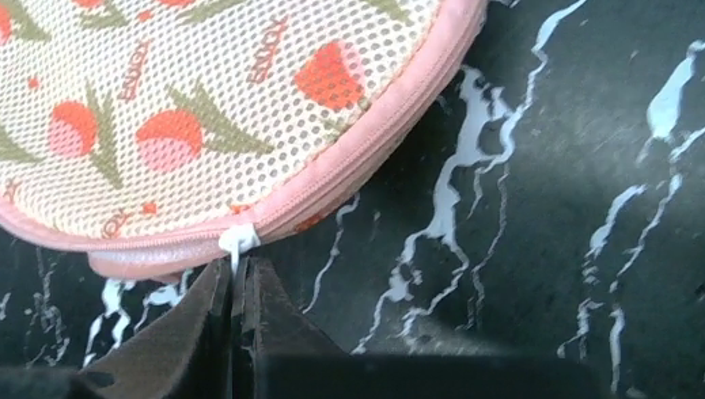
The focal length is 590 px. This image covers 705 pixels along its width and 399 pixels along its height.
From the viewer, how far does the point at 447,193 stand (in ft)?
0.732

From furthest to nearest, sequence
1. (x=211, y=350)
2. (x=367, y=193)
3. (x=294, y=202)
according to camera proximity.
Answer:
(x=367, y=193), (x=294, y=202), (x=211, y=350)

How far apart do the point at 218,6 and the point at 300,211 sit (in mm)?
76

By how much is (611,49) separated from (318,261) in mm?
128

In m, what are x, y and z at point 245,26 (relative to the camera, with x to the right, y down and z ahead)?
(-0.032, -0.051, 0.171)

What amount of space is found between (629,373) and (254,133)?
5.75 inches

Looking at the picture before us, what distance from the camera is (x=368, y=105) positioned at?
14.9 centimetres

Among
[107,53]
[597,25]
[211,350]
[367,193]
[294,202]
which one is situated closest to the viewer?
[211,350]

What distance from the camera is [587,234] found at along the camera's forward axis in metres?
0.209

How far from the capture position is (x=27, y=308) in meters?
0.296

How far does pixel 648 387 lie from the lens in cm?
20.3

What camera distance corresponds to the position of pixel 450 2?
6.07 inches

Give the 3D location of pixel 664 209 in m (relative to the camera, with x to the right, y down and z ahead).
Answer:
(0.098, 0.003, 0.201)

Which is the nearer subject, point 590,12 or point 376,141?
point 376,141

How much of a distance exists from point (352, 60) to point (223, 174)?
45mm

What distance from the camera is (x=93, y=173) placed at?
0.169 metres

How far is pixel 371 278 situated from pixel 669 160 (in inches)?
4.20

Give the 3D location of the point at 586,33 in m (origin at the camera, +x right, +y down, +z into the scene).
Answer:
(0.076, -0.055, 0.208)

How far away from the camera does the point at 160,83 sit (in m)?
0.174

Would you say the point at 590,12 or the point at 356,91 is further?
the point at 590,12

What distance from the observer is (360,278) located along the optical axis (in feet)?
0.769

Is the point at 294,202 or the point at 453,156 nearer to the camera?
the point at 294,202

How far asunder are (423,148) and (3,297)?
24.3 centimetres
